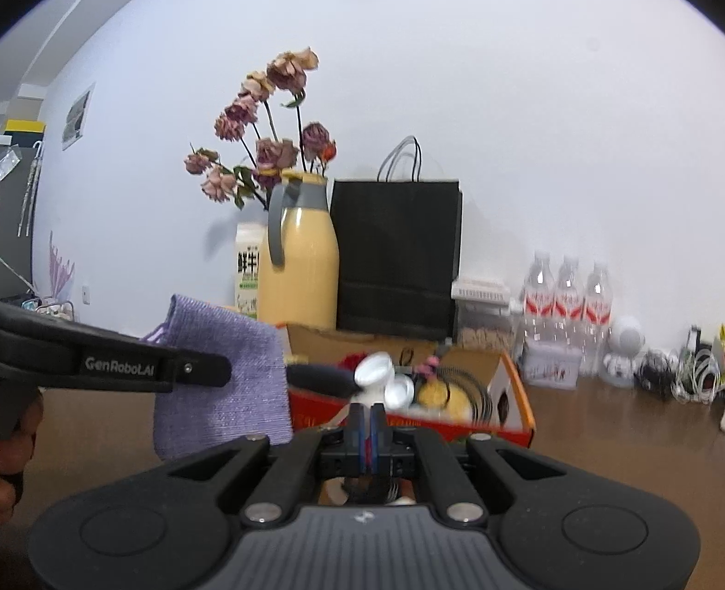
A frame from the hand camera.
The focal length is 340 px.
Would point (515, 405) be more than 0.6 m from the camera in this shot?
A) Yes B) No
B)

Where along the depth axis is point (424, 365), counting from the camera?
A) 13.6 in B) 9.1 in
A)

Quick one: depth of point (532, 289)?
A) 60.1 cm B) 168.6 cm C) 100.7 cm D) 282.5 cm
A)

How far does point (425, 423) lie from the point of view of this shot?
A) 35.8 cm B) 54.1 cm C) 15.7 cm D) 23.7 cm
D)

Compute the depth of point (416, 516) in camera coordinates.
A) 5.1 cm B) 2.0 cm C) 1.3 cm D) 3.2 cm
A)

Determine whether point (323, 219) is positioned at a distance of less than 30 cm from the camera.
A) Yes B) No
B)

